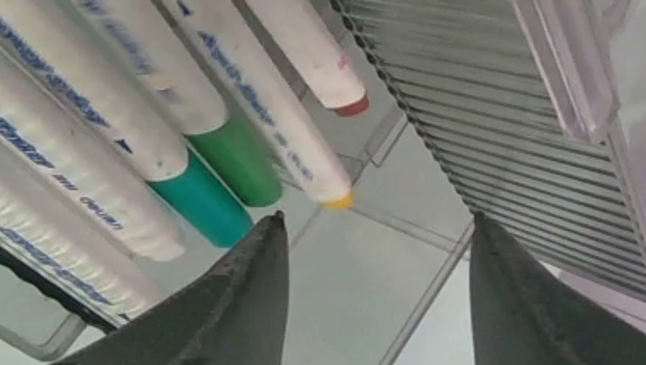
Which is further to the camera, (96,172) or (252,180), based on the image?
(252,180)

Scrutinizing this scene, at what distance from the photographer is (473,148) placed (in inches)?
5.85

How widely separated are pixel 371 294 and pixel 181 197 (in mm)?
63

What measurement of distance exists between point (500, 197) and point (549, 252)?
0.024 metres

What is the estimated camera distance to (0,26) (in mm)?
134

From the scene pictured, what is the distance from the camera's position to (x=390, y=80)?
143 millimetres

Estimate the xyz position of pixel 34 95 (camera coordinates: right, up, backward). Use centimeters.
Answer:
(-5.4, 1.6, -14.1)

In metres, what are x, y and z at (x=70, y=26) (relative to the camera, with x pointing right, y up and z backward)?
(-0.048, 0.030, -0.143)

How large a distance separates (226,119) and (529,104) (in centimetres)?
7.9

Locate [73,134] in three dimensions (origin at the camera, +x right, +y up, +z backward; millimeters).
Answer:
(-49, 10, -150)

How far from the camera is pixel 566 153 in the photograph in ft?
0.412

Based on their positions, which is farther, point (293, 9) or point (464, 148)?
point (293, 9)

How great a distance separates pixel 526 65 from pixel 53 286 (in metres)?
0.113

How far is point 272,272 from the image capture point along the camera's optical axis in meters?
0.123

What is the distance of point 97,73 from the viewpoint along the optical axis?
149 mm

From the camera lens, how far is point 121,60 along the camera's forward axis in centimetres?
15.5

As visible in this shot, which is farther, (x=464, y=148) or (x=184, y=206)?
(x=184, y=206)

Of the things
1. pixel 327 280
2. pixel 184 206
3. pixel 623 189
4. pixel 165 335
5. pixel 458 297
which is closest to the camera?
pixel 165 335

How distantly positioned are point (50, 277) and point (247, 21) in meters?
0.071

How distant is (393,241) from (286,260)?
82 mm

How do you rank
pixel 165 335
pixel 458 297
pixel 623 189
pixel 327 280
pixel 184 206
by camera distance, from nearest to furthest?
pixel 165 335 → pixel 623 189 → pixel 184 206 → pixel 327 280 → pixel 458 297

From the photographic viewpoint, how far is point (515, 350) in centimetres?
9.6

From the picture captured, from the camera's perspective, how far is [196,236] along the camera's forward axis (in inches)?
7.47
